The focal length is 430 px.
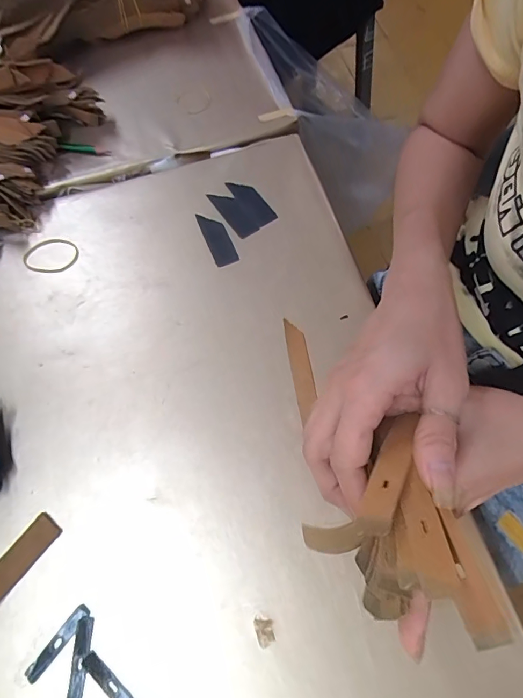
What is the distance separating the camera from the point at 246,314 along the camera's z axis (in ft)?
1.296

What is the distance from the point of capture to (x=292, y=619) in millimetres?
304

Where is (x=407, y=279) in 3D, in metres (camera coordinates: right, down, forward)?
(0.087, -0.041, 0.258)

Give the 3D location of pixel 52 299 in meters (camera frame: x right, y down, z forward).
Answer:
(-0.196, -0.046, 0.406)

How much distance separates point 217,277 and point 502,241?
0.782ft

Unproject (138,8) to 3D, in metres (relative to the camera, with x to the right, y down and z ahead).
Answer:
(-0.145, -0.402, 0.511)

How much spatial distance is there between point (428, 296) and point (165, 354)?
22.9 cm

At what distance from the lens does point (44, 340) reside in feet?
1.277

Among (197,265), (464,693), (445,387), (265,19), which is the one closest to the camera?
(445,387)

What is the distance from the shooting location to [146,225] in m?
0.430

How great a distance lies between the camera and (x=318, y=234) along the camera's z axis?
16.57 inches

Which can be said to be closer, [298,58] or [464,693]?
[464,693]

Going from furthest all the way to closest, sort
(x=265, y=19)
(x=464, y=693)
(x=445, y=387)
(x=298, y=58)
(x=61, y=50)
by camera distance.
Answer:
(x=298, y=58) → (x=265, y=19) → (x=61, y=50) → (x=464, y=693) → (x=445, y=387)

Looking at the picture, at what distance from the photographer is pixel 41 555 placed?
32.2 centimetres

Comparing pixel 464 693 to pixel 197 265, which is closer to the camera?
pixel 464 693

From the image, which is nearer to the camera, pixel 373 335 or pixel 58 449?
pixel 373 335

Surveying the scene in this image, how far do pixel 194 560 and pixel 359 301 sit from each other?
0.253m

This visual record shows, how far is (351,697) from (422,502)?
0.173 m

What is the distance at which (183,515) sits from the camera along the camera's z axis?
1.081ft

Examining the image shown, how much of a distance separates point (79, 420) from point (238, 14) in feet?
1.782

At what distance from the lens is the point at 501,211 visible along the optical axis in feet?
0.878

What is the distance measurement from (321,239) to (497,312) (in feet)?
0.560

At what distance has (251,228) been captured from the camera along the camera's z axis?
1.415 ft
